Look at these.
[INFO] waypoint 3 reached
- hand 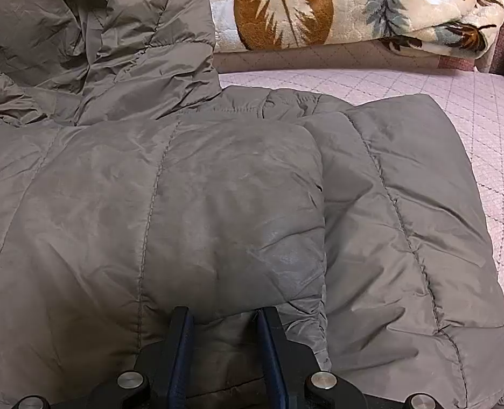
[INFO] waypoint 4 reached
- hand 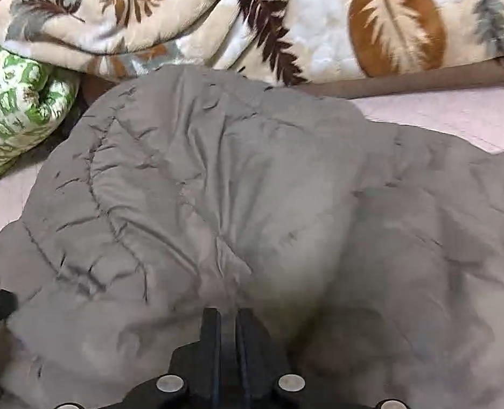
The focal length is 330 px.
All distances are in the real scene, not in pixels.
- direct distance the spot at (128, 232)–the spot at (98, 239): 21 millimetres
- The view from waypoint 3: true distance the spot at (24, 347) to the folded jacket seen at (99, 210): 62 millimetres
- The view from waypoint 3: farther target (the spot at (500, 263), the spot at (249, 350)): the spot at (500, 263)
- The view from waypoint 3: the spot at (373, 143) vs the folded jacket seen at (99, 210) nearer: the folded jacket seen at (99, 210)
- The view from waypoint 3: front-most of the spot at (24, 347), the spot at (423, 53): the spot at (24, 347)
